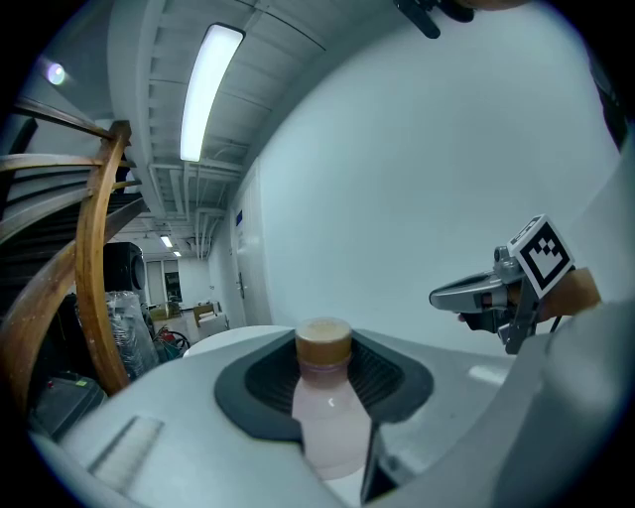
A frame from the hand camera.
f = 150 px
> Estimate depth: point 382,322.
About 47.3 cm from the camera.
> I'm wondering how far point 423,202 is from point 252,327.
Best guess: 104.7 cm.
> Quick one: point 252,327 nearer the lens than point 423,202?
No
